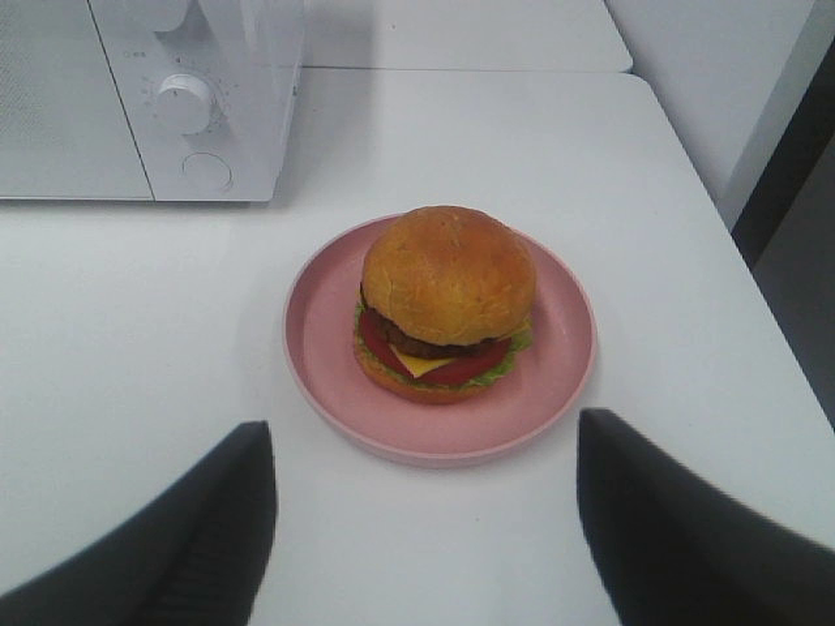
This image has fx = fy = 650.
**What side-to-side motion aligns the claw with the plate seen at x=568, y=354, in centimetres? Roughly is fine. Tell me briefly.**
Best guess: 10 centimeters right.

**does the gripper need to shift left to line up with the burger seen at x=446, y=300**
No

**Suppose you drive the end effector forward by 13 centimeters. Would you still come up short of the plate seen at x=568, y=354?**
Yes

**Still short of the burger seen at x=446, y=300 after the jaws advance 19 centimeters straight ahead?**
Yes

